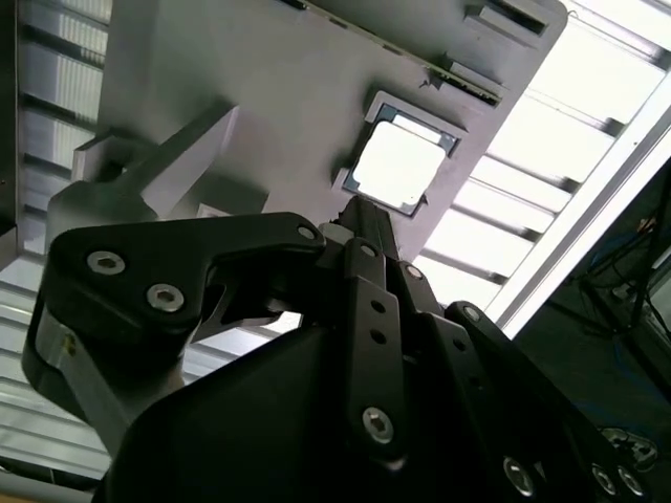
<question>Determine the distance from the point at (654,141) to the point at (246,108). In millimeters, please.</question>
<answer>I'd say 242 millimeters.</answer>
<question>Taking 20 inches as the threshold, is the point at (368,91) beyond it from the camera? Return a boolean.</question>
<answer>False</answer>
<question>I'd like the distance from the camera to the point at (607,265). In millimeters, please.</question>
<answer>About 1158 millimeters.</answer>
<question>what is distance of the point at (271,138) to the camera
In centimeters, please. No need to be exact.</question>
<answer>I'd say 25 centimeters.</answer>
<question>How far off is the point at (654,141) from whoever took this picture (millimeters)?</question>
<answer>Maybe 245 millimeters.</answer>
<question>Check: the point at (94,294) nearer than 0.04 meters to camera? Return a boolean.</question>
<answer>False</answer>
